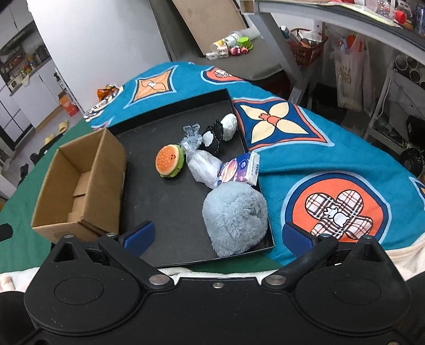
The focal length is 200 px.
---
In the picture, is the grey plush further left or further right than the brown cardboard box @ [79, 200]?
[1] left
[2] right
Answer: 2
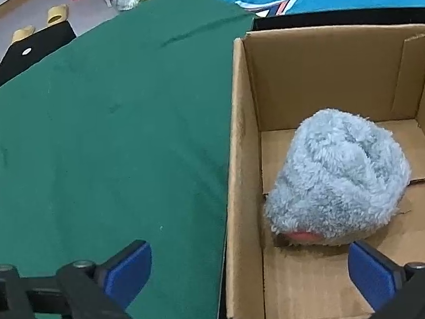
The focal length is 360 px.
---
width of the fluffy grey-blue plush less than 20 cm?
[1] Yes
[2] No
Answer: 1
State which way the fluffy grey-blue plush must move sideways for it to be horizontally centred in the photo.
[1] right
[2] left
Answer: 2
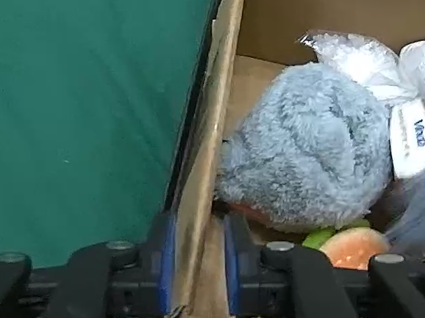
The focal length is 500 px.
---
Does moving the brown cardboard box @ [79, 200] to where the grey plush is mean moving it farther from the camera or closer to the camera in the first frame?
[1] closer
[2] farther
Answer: 1
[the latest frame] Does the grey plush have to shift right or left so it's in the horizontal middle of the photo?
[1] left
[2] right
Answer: 1
